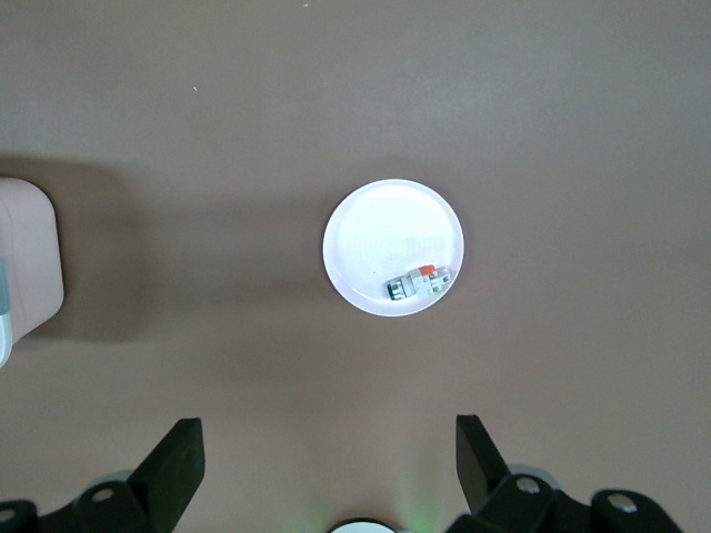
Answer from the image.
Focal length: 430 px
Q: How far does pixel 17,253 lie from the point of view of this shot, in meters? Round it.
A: Depth: 0.49 meters.
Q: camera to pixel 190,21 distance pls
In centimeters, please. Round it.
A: 51 centimeters.
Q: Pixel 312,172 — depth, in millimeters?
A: Around 561 millimeters.
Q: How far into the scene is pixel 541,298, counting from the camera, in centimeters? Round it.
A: About 60 centimeters from the camera.
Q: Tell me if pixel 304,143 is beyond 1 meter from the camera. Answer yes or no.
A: no
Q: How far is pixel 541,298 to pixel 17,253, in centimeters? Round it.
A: About 66 centimeters, straight-line.
